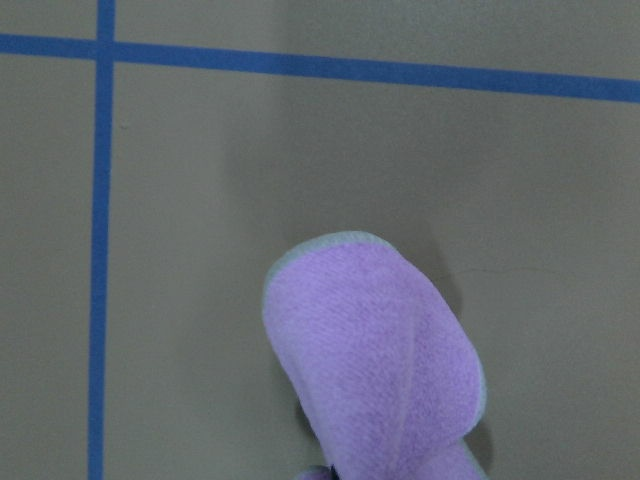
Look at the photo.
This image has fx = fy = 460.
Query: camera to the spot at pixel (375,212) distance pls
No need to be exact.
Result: 24 centimeters
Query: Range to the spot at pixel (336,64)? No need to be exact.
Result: 23 centimeters
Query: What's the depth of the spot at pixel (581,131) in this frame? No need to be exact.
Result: 22 centimeters
